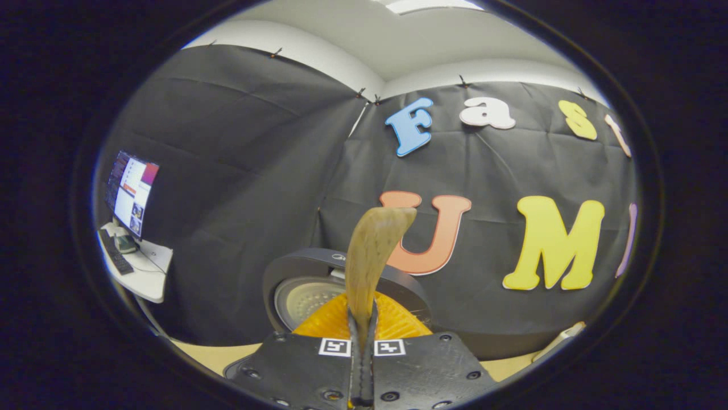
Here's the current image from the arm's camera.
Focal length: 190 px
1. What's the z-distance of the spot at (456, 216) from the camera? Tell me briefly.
53.4 centimetres, roughly.
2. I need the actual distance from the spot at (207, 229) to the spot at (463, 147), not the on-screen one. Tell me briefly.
Around 125.7 centimetres.
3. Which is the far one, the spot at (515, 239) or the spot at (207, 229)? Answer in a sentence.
The spot at (207, 229) is farther.
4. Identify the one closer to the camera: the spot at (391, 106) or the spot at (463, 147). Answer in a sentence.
I'd say the spot at (463, 147).
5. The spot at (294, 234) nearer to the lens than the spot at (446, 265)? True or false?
False
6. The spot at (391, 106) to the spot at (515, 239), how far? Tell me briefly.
About 106.0 centimetres.
